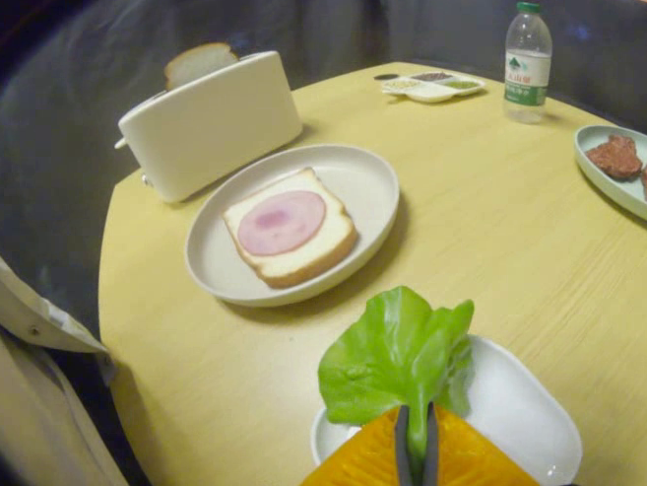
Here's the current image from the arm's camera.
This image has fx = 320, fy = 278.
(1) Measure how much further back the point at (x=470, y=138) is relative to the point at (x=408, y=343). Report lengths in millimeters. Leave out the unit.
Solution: 232
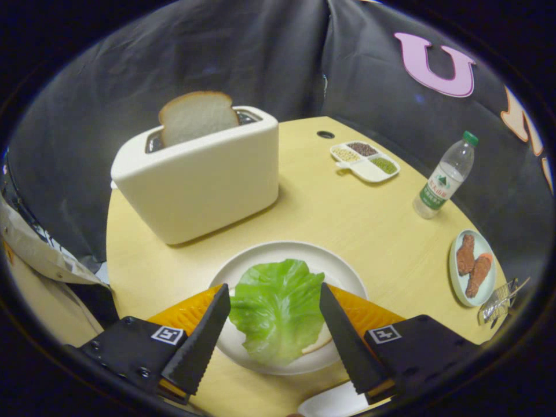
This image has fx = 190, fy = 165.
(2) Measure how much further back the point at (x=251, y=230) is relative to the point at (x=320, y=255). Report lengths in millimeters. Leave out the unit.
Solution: 58
